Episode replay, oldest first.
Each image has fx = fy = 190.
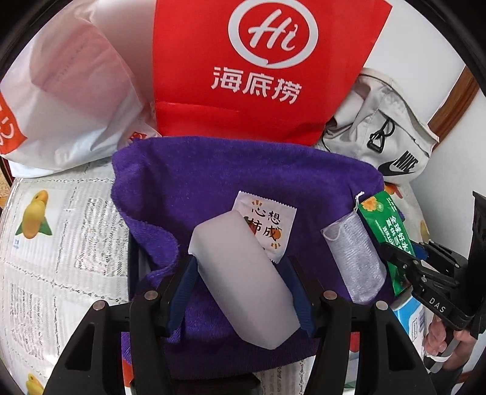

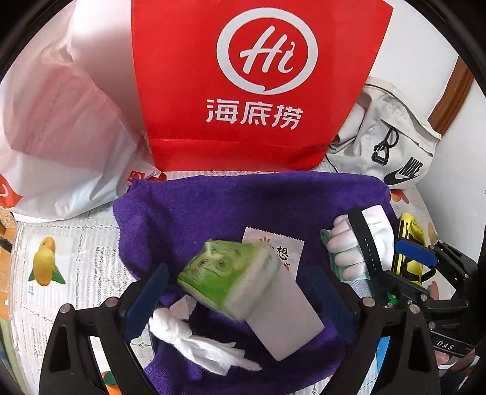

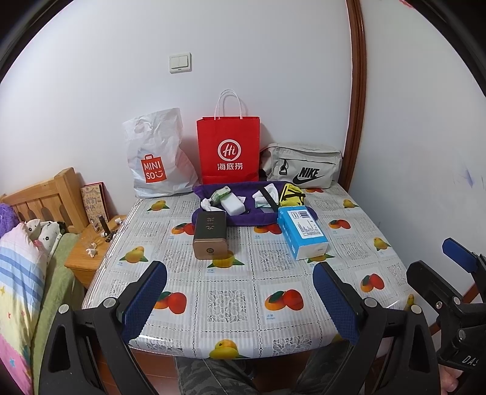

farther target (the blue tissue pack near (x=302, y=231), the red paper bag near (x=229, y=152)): red paper bag
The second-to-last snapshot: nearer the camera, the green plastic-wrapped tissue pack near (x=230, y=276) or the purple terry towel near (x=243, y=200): green plastic-wrapped tissue pack
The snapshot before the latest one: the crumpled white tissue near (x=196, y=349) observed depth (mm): 108
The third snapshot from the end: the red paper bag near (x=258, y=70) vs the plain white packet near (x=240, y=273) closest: plain white packet
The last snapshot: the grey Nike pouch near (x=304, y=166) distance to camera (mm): 708
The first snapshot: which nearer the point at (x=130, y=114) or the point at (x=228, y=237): point at (x=228, y=237)
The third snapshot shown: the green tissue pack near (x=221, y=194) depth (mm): 590
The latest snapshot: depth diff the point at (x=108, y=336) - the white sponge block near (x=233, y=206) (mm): -538
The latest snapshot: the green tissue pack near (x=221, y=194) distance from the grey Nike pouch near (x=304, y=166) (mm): 363
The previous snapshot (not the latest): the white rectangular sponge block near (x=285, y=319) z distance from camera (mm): 125
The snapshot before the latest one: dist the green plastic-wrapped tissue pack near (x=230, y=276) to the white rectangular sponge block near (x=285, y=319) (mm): 60
